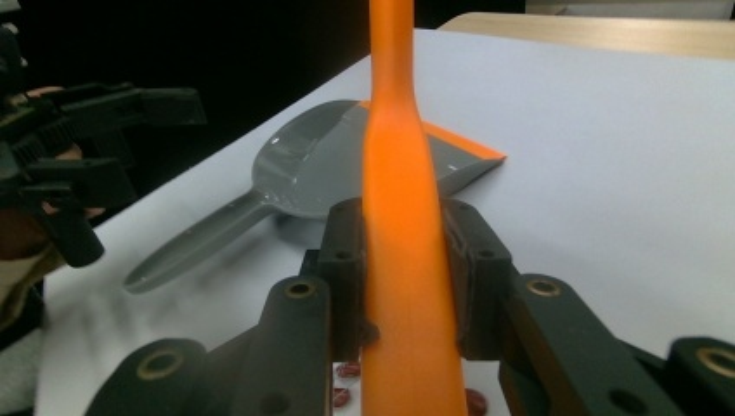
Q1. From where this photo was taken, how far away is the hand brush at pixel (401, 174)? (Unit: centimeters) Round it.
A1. 9

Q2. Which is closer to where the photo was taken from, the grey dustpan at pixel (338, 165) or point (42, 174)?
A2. point (42, 174)

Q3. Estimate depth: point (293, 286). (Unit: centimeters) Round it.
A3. 7

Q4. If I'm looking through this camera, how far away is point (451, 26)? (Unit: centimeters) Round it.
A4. 52

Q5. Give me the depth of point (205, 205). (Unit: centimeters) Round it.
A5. 35

